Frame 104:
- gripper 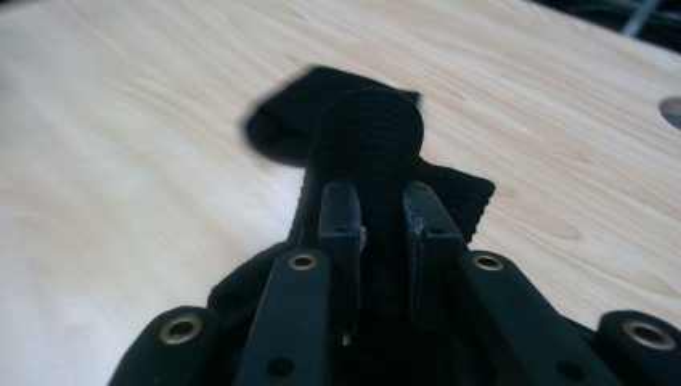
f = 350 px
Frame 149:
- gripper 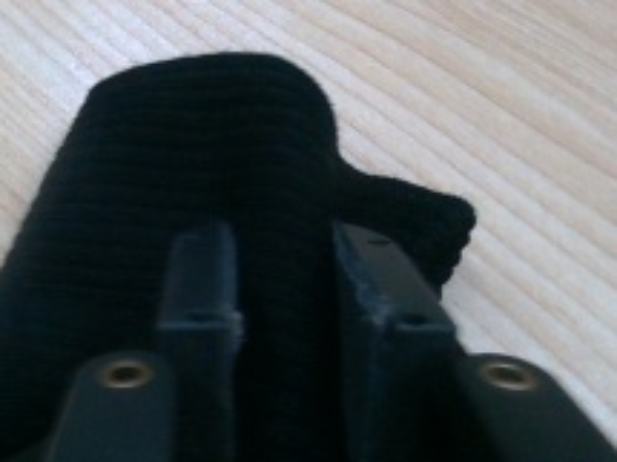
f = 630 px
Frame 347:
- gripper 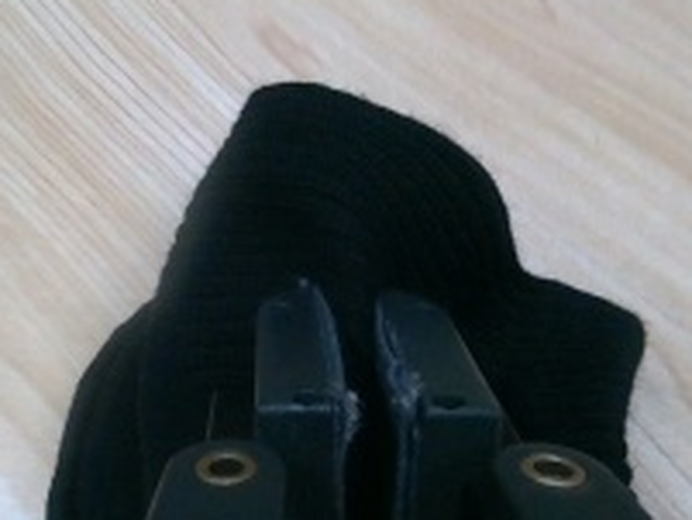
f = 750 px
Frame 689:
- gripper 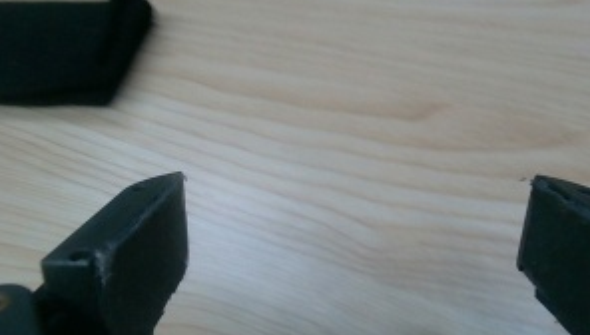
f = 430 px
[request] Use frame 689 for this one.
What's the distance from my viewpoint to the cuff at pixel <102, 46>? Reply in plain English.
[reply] 218 millimeters or so.
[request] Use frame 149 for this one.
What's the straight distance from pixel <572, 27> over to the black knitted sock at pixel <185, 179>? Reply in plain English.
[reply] I get 124 millimeters.
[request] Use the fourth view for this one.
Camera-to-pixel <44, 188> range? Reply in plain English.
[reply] Estimated at 171 millimeters.
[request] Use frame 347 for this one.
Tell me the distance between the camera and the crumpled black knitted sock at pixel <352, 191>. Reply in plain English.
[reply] Close to 108 millimeters.
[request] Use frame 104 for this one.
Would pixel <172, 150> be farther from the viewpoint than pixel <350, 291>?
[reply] Yes
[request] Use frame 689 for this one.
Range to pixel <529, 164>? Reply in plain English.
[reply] It's about 157 millimeters away.
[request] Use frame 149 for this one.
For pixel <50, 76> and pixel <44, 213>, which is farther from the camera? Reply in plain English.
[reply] Pixel <50, 76>, by depth.
